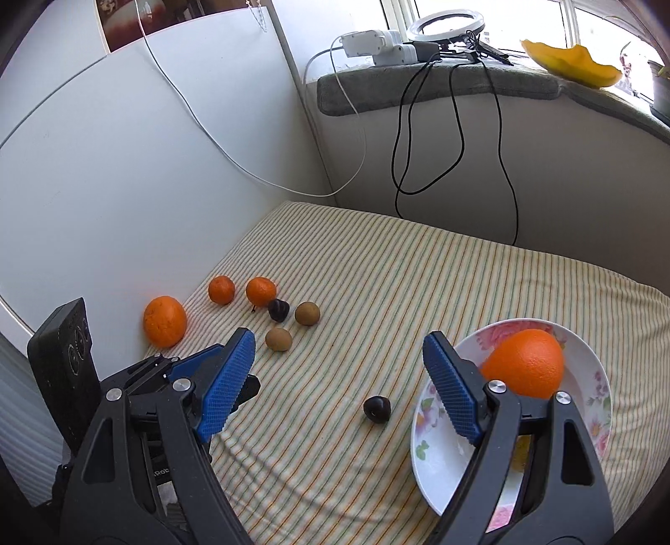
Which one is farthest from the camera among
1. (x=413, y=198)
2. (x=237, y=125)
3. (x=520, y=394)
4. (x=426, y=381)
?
(x=413, y=198)

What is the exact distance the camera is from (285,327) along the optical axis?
280 millimetres

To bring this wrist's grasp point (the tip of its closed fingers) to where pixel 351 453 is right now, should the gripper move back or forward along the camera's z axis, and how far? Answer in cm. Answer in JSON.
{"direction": "forward", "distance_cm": 4.0}

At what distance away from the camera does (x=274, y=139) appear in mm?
428

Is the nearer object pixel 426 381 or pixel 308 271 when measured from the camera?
pixel 426 381

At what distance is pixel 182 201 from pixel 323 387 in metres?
0.315

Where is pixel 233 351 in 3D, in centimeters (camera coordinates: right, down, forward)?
(-4.1, 3.4, 9.2)

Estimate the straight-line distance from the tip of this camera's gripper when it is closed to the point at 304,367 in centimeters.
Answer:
13.3

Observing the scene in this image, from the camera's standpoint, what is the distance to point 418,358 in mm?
215

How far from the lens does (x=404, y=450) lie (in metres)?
0.160

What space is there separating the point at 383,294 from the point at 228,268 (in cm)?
24.9

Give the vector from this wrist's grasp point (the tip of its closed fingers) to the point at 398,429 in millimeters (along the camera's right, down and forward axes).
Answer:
(49, 97, 47)

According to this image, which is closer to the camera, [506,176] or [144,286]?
[144,286]

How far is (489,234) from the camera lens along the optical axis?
0.424 meters

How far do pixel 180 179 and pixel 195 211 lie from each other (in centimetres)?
5.7

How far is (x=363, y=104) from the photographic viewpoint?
0.381m

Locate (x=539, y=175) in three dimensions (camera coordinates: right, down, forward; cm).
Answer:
(31.1, -13.8, 28.8)

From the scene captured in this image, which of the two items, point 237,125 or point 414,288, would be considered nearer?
point 414,288

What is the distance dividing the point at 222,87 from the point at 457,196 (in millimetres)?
434

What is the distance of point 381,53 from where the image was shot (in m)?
0.319

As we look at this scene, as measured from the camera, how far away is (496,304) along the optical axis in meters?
0.224

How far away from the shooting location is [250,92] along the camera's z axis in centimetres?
35.1

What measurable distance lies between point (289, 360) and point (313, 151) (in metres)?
0.435

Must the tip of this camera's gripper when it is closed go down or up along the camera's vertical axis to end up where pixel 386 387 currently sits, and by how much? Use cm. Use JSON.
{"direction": "down", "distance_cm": 7.0}

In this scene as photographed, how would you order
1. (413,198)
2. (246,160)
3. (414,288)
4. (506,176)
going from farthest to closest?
1. (413,198)
2. (246,160)
3. (506,176)
4. (414,288)

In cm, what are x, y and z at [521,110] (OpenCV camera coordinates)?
(25.7, -21.5, 24.0)

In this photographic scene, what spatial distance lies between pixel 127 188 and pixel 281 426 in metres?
0.338
